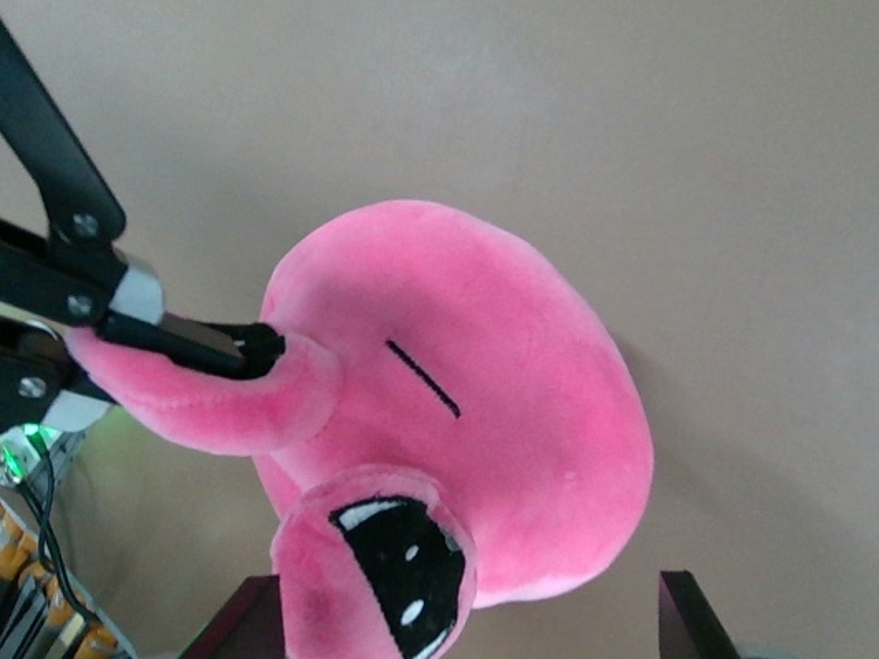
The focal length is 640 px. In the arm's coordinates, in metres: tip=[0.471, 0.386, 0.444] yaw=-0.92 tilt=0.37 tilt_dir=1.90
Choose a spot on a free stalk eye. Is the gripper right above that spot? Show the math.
Free stalk eye: at (386, 586)
Spot straight below the gripper: (544, 521)
Error right in the picture: about -0.029 m
Error up in the picture: about -0.007 m
Picture right, in the arm's axes = (cos(yaw), sin(yaw)) = (cos(-0.92), sin(-0.92)) = (0.606, -0.796)
Picture up, in the arm's axes = (-sin(yaw), cos(yaw)) = (0.796, 0.606)
Move = error right * picture right + error up * picture up = -0.029 * (0.606, -0.796) + (-0.007) * (0.796, 0.606) = (-0.023, 0.019) m
New position = tip + move = (0.471, 0.386) + (-0.023, 0.019) = (0.448, 0.405) m
Length of the move = sqrt((-0.023)^2 + 0.019^2) = 0.030 m
Lined up (within 0.02 m)? 0.030 >= 0.02, so no
